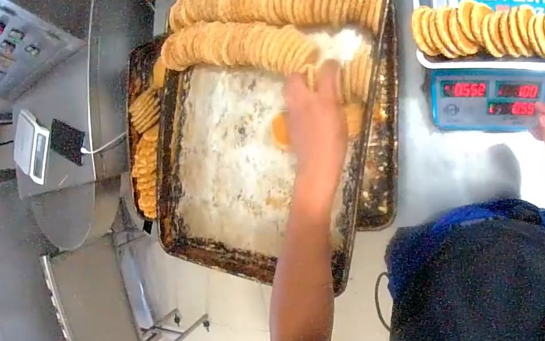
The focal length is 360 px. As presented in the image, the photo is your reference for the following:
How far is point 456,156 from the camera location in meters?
0.569

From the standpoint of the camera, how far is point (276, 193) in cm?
63.7

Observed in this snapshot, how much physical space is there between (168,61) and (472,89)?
1.778ft

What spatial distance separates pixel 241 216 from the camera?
26.44 inches

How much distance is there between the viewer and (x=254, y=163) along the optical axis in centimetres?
64.8

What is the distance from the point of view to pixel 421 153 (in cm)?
61.1

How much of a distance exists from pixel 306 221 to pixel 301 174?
6.2 cm

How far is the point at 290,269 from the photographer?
45.3 centimetres

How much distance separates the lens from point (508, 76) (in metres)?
0.448

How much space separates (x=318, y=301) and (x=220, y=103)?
1.342 feet

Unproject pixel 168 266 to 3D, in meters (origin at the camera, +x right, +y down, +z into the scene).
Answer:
(-0.655, 0.544, 2.031)

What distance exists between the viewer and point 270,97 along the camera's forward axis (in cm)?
62.3

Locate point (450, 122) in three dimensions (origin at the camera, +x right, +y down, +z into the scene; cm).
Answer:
(29.1, -8.7, 53.7)

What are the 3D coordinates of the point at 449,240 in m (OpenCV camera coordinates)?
(0.238, 0.094, 0.432)

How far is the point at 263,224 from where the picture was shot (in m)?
0.657
